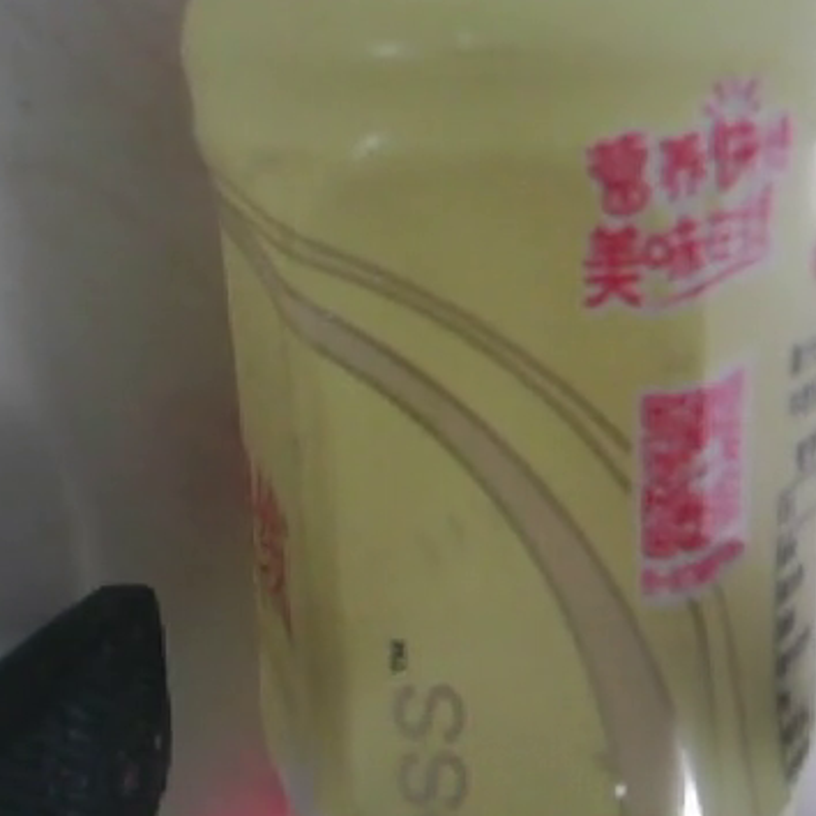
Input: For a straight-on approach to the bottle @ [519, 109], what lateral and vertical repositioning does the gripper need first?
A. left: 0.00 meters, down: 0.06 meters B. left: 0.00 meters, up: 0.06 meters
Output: B. left: 0.00 meters, up: 0.06 meters
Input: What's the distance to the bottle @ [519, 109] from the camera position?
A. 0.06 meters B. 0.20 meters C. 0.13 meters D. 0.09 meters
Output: D. 0.09 meters
